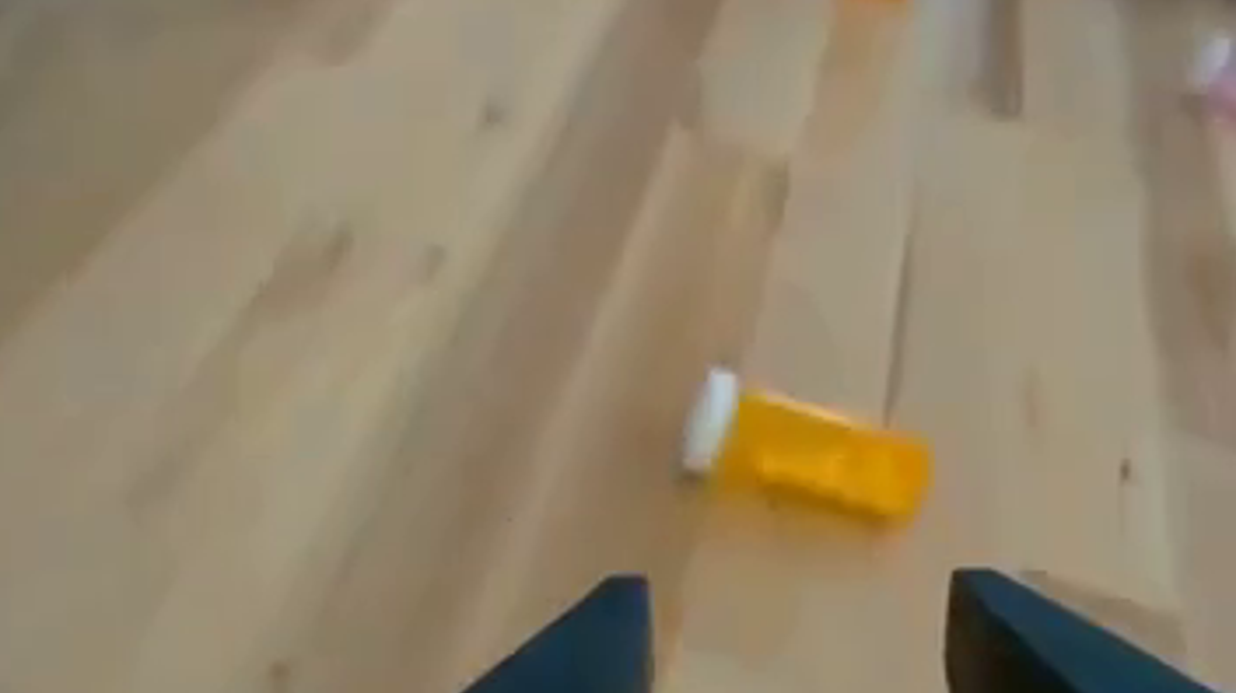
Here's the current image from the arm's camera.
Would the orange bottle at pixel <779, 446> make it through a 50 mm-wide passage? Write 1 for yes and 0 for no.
1
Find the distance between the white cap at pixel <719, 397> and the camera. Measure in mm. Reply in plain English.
The camera sees the white cap at pixel <719, 397> at a depth of 292 mm.
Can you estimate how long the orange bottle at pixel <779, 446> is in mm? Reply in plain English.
Tip to tip, the orange bottle at pixel <779, 446> measures about 63 mm.
